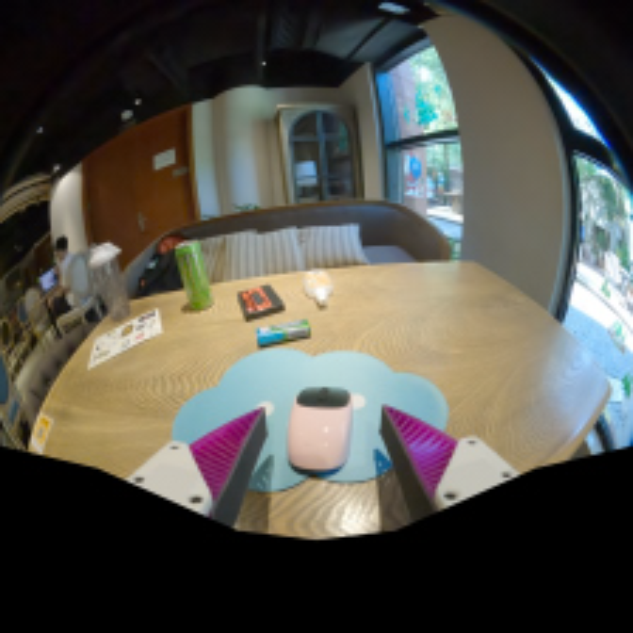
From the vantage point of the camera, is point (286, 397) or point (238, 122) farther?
point (238, 122)

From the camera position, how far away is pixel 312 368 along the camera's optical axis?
327mm

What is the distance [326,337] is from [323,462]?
0.734 feet

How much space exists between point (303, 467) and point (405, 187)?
2.387 m

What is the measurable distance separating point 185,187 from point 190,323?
2920 millimetres

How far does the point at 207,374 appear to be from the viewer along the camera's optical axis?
0.332m

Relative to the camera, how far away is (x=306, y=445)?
0.640 feet

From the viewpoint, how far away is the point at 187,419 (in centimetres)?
25.5

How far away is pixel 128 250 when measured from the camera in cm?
254.4

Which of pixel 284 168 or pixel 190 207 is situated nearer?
pixel 284 168

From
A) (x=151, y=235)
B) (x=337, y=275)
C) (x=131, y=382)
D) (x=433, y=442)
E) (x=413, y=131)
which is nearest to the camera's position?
(x=433, y=442)

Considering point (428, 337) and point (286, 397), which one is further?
point (428, 337)

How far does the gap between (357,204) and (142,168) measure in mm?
2888

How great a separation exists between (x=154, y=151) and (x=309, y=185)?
2184mm

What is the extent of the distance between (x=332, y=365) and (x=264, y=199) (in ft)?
9.218

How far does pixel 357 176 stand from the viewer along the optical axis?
244.9 centimetres

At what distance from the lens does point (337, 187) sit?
252.1 cm

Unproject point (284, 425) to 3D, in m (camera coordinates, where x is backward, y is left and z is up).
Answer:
(-0.248, 0.036, -0.119)

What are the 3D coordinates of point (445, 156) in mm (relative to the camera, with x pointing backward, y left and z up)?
(-1321, -926, 1149)

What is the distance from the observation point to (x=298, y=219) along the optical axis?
57.36 inches

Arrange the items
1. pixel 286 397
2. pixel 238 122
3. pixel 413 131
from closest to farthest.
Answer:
pixel 286 397 < pixel 413 131 < pixel 238 122

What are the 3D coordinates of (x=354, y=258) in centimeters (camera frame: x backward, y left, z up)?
(-120.1, -18.7, 28.5)

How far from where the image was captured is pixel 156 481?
0.061 meters
